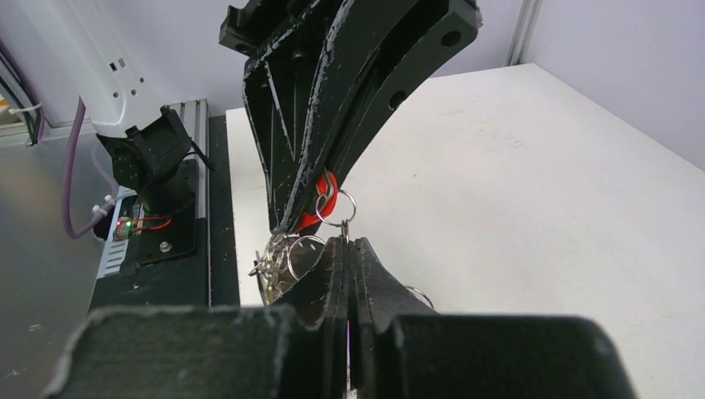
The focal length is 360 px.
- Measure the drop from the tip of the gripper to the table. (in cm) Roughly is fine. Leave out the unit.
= 24
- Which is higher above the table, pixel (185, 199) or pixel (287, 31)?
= pixel (287, 31)
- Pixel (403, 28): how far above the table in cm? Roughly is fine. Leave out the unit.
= 31
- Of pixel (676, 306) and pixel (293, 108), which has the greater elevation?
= pixel (293, 108)
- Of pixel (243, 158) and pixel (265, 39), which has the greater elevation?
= pixel (265, 39)
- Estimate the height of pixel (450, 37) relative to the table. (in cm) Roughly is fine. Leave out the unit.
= 31
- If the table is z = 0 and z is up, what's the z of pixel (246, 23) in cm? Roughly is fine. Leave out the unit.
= 31
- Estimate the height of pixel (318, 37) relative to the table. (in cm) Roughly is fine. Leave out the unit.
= 31
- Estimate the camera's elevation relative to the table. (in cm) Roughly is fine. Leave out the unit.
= 36
